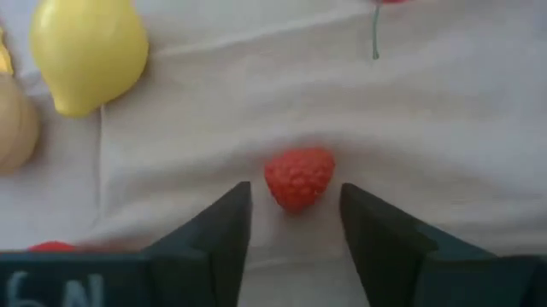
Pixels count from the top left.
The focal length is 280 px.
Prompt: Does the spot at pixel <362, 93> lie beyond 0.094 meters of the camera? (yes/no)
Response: yes

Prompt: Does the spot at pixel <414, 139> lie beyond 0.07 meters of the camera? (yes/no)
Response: yes

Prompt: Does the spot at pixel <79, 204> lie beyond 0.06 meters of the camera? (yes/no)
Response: yes

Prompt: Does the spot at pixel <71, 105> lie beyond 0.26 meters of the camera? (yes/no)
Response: no

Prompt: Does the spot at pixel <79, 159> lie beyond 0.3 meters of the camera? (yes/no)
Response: no

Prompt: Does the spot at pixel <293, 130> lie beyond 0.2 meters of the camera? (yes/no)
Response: no

